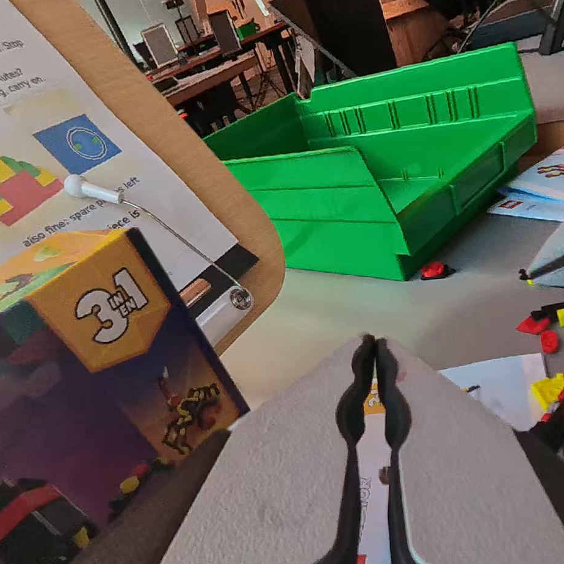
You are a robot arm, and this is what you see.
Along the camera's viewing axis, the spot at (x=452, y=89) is 471 mm out.
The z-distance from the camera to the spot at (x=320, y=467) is 82 mm.
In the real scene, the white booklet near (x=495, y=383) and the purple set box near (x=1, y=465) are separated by 203 mm, point to point.
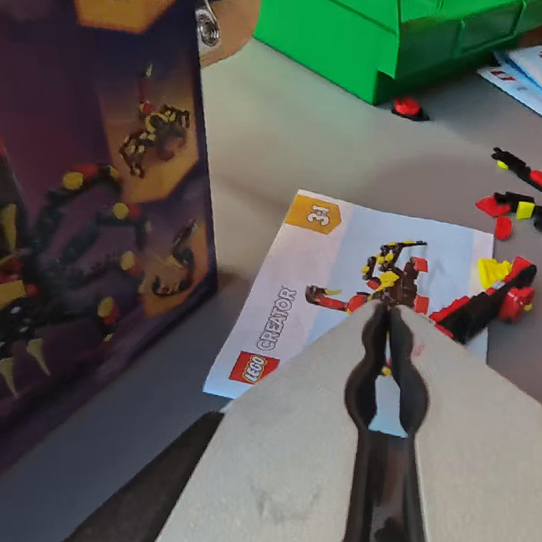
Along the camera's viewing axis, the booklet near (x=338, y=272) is 257 mm out.
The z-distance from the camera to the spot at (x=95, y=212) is 174 mm.
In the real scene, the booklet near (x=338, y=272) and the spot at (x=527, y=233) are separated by 112 mm, point to point.
